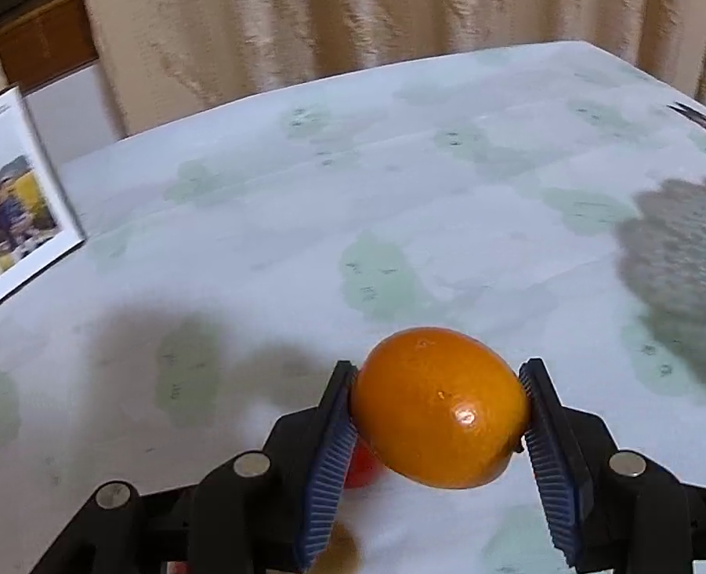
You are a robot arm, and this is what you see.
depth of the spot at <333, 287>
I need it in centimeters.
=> approx. 28.5 centimetres
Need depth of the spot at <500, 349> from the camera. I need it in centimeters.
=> approx. 23.6 centimetres
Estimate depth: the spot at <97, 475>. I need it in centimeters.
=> approx. 21.9 centimetres
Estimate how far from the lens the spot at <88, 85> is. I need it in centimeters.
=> approx. 61.7 centimetres
